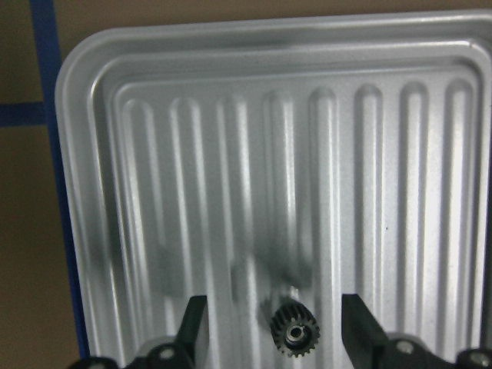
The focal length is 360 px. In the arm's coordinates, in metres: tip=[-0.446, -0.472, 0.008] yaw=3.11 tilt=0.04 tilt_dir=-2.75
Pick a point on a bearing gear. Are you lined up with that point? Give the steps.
Bearing gear: pixel (294, 328)
Spot straight below the gripper: (271, 302)
Offset right in the picture ≈ 0.010 m
Offset up in the picture ≈ -0.010 m
Picture right, in the arm's axes = (cos(yaw), sin(yaw)) = (cos(3.11), sin(3.11)) = (-1.000, 0.032)
Picture up, in the arm's axes = (-sin(yaw), cos(yaw)) = (-0.032, -1.000)
Move = offset right × picture right + offset up × picture up = 0.010 × (-1.000, 0.032) + (-0.010) × (-0.032, -1.000) = (-0.010, 0.010) m
Target = tip + move = (-0.446, -0.472) + (-0.010, 0.010) = (-0.456, -0.462) m
Distance to move = √((-0.010)² + 0.010²) = 0.014 m
Lined up (within 0.02 m)? 0.014 < 0.02, so yes
